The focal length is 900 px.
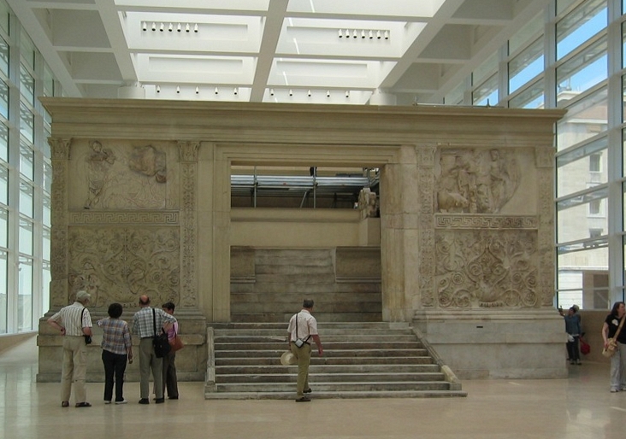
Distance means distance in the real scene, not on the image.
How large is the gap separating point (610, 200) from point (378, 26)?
25.9 feet

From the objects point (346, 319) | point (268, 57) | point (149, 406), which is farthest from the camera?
point (268, 57)

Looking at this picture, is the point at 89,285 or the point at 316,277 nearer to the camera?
the point at 89,285

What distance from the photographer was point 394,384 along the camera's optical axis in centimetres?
1532

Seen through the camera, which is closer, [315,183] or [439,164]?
[439,164]

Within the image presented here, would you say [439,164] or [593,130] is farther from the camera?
[593,130]

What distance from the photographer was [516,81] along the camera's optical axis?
30.0 m

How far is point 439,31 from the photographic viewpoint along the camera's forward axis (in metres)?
26.5

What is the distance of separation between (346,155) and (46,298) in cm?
2033

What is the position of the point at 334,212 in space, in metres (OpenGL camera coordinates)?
(0.69, 0.23, -28.39)

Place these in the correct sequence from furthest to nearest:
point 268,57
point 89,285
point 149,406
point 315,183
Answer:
point 315,183
point 268,57
point 89,285
point 149,406

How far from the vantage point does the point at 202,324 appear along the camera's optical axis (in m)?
17.5

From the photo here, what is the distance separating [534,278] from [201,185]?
7.26 metres

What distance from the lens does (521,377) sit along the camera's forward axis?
1805cm

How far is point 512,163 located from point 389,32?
7485 mm

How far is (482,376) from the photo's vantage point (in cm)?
1795

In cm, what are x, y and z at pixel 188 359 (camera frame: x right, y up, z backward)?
(-240, -272, -1739)

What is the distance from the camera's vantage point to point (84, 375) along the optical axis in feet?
44.4

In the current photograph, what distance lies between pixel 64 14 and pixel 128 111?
9.10m

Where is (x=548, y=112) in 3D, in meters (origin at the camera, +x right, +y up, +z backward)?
(5.02, 2.29, -18.99)

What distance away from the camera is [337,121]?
18.7 meters

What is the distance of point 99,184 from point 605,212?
13958mm

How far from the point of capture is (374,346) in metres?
17.2
